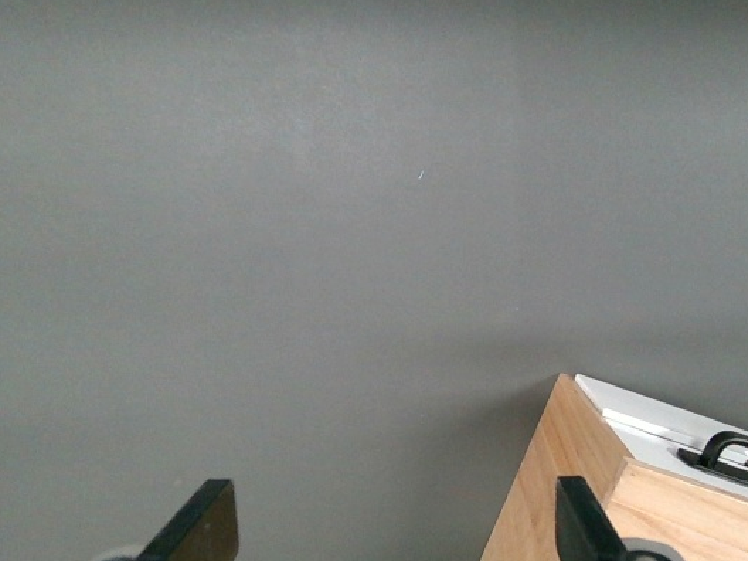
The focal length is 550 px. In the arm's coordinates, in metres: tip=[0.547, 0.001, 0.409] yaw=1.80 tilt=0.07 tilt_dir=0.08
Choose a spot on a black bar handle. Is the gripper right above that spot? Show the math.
Black bar handle: at (728, 438)
Going straight down, the gripper lands at: (426, 303)
Offset right in the image ≈ 0.241 m
Offset up in the image ≈ -0.089 m
Image right, in the arm's axes = (cos(yaw), sin(yaw)) = (cos(1.80), sin(1.80)) = (-0.227, 0.974)
Image up, in the arm's axes = (-sin(yaw), cos(yaw)) = (-0.974, -0.227)
Move = offset right × image right + offset up × image up = 0.241 × (-0.227, 0.974) + (-0.089) × (-0.974, -0.227) = (0.032, 0.255) m
Target = tip + move = (0.547, 0.001) + (0.032, 0.255) = (0.579, 0.256) m
Length of the move = √(0.032² + 0.255²) = 0.257 m
Lined up (within 0.02 m)? 0.257 ≥ 0.02, so no
